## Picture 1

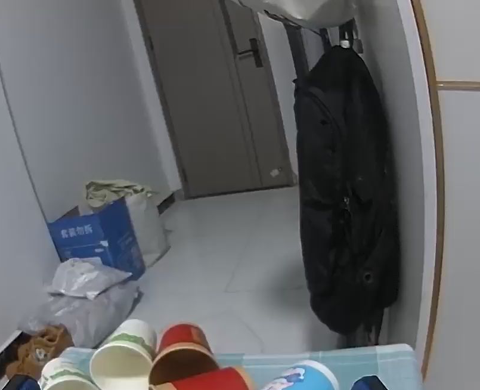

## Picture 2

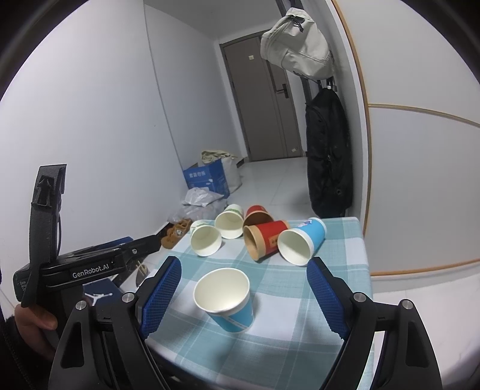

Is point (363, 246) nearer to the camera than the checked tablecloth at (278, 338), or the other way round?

checked tablecloth at (278, 338)

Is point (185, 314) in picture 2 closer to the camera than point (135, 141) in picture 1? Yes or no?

yes

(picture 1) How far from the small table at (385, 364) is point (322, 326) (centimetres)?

78.1

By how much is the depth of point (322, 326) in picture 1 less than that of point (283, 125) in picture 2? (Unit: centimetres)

132.0

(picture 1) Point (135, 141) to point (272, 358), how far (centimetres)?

218.1

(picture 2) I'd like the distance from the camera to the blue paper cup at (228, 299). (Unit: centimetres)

22.7

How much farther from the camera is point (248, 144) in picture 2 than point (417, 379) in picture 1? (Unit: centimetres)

240.9

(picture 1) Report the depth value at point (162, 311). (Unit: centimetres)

128.8

